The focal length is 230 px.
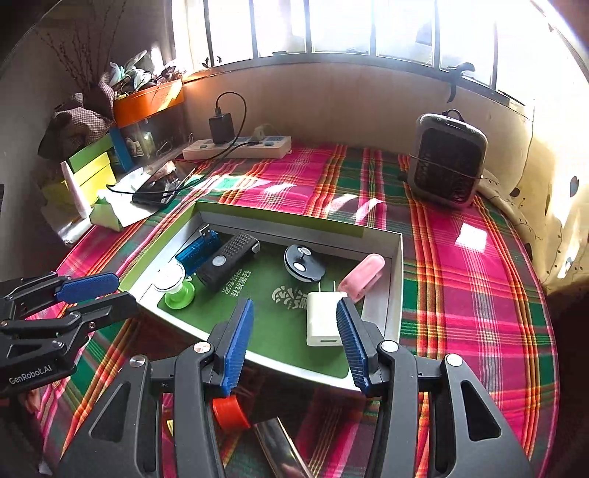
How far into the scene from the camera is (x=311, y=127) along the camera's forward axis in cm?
47.8

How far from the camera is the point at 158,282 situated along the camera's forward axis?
175mm

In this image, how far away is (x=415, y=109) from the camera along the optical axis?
36.0 cm

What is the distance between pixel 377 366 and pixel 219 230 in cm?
24.4

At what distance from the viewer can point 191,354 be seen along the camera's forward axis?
2.81 inches

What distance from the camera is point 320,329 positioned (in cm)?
15.4

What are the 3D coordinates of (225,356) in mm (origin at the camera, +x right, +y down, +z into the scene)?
(-25, 40, 73)

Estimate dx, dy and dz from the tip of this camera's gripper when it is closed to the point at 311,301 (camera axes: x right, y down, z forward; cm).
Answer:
(1.3, 0.6, 4.4)

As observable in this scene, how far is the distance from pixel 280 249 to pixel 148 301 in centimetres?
15.3

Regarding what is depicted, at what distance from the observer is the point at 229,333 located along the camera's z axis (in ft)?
0.28

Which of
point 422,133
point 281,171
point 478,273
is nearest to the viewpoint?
point 478,273

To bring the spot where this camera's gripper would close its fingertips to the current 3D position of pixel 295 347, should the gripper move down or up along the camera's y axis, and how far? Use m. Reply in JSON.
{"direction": "down", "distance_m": 0.042}

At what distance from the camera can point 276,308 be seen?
0.19m

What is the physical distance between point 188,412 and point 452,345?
0.664ft

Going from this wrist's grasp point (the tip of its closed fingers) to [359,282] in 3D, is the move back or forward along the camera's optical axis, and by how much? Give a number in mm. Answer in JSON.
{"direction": "forward", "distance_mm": 50}

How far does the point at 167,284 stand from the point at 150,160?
521mm

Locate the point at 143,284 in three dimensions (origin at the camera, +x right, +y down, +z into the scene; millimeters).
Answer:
(-158, 40, 201)

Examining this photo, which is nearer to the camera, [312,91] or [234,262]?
[234,262]

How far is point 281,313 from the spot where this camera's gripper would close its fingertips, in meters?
0.06

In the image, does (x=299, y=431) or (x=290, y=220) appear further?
(x=290, y=220)

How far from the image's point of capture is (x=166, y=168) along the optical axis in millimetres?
389

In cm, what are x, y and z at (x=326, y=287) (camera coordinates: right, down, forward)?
(3.1, 3.7, 20.4)

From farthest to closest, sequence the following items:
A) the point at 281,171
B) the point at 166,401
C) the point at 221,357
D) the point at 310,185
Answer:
the point at 281,171
the point at 310,185
the point at 166,401
the point at 221,357

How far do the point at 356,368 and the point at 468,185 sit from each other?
1.037 ft

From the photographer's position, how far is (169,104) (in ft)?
1.53

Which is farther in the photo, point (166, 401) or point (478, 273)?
point (478, 273)

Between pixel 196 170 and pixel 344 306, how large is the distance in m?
0.43
